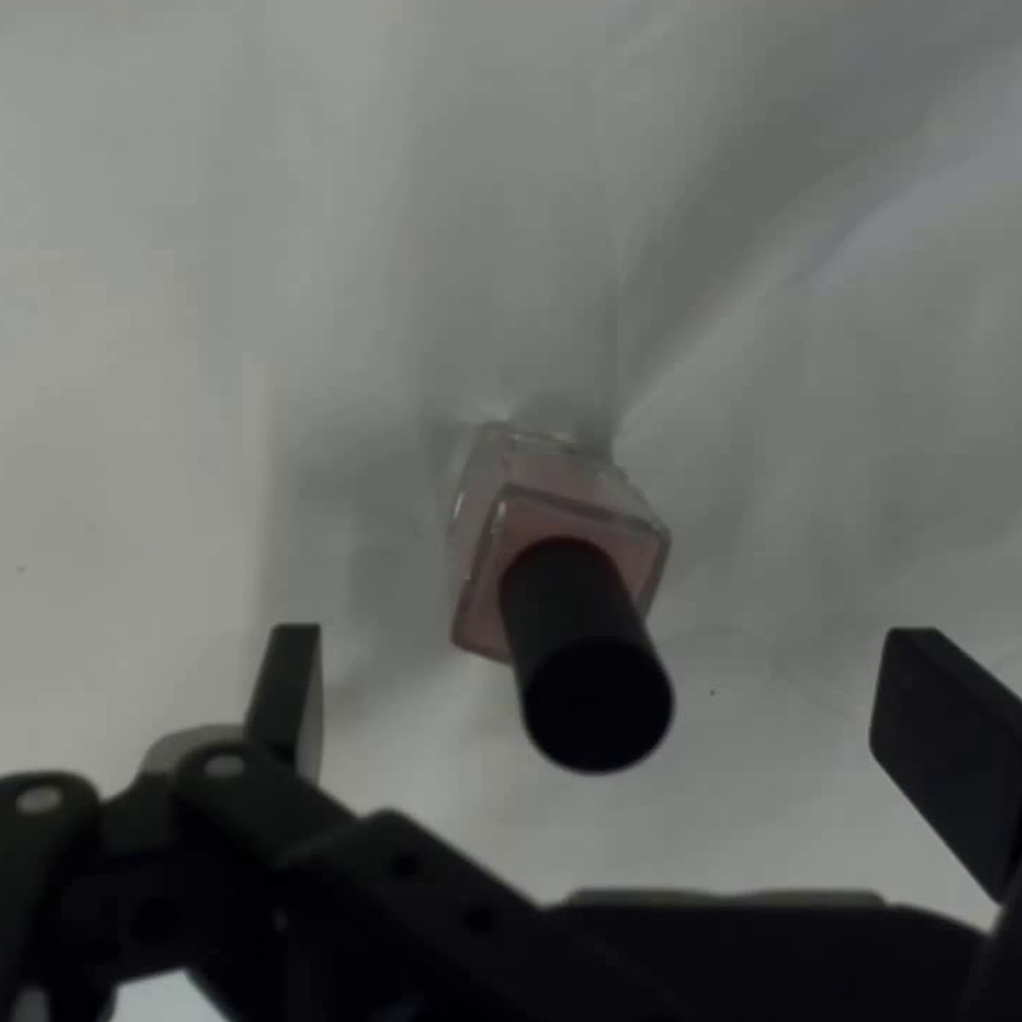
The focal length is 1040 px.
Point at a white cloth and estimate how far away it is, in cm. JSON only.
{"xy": [26, 300], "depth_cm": 18.2}
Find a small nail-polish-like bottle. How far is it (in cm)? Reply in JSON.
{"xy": [555, 541], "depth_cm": 15.1}
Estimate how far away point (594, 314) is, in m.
0.18
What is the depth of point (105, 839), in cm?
10.9
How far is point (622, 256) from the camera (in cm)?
18.2
